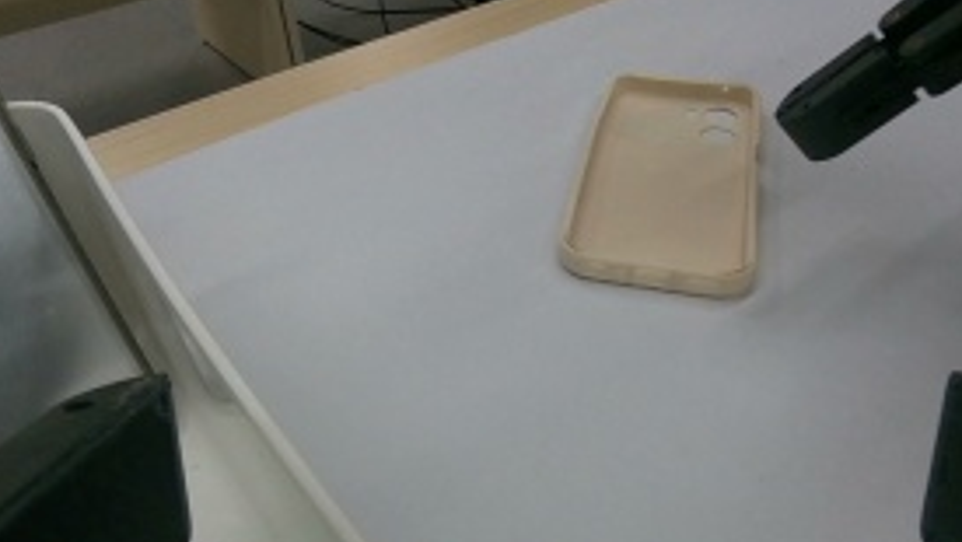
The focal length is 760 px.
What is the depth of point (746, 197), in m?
0.357
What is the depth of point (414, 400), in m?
0.277
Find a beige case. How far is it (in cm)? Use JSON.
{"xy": [659, 215], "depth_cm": 35.3}
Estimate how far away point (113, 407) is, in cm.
8.0
